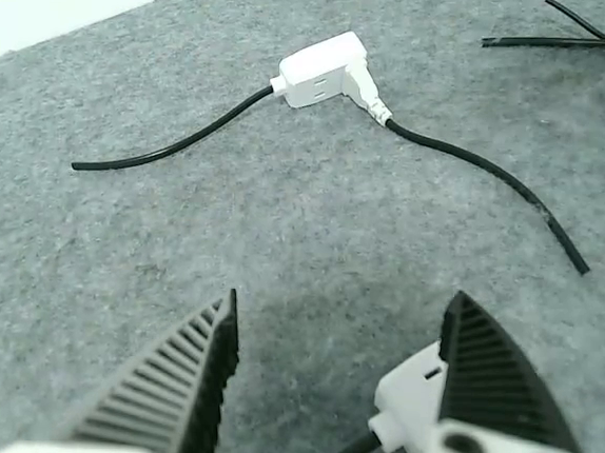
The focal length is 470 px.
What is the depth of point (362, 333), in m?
0.20
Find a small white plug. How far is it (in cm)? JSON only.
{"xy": [408, 394], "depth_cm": 16.1}
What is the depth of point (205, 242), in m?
0.24
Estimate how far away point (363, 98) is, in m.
0.28
